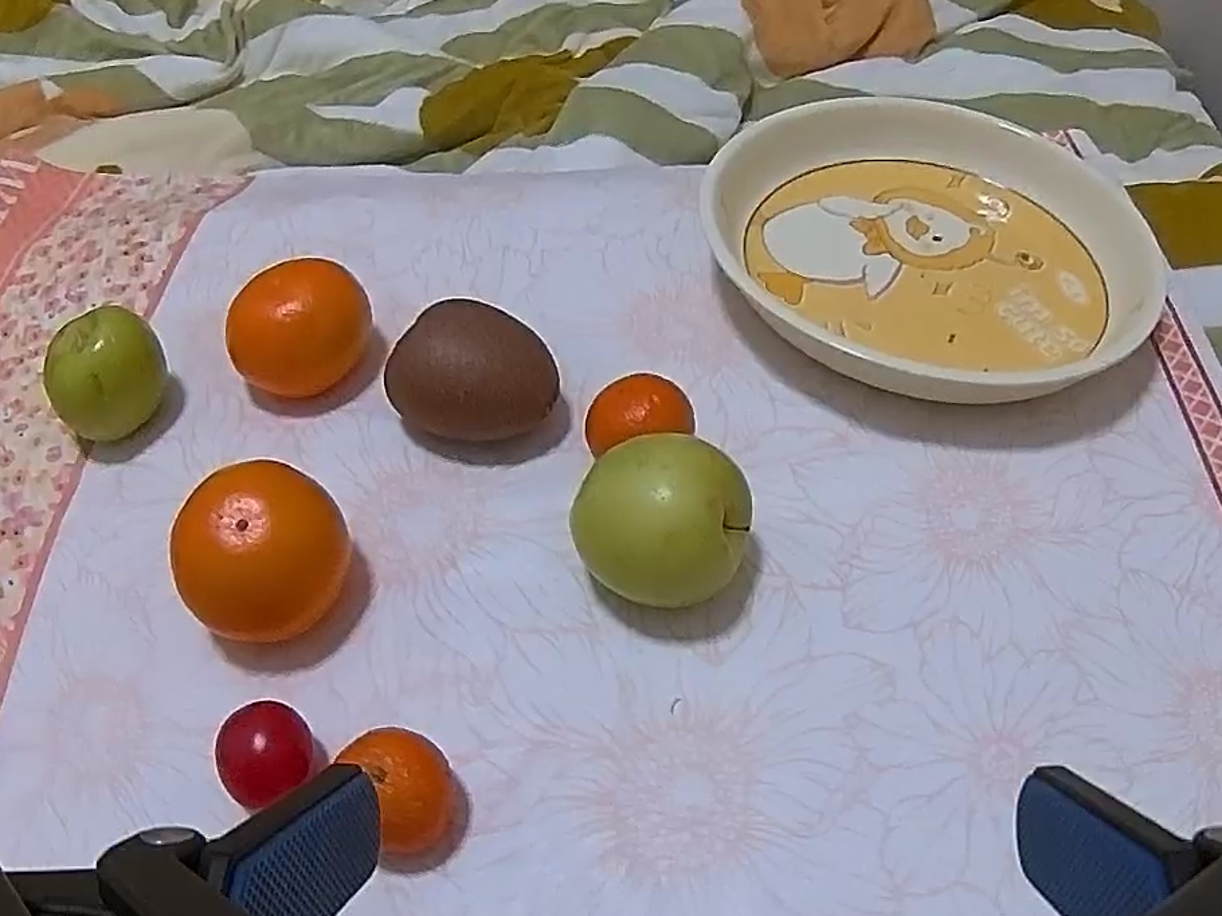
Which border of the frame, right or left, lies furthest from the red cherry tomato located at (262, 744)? right
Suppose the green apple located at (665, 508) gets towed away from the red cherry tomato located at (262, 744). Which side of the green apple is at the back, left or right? left
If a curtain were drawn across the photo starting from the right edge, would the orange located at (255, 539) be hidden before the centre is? no
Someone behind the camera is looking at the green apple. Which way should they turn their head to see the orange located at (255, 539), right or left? left
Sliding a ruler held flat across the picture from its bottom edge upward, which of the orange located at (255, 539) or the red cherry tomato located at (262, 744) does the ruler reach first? the red cherry tomato
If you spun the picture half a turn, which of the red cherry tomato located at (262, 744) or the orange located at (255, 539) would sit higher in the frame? the red cherry tomato
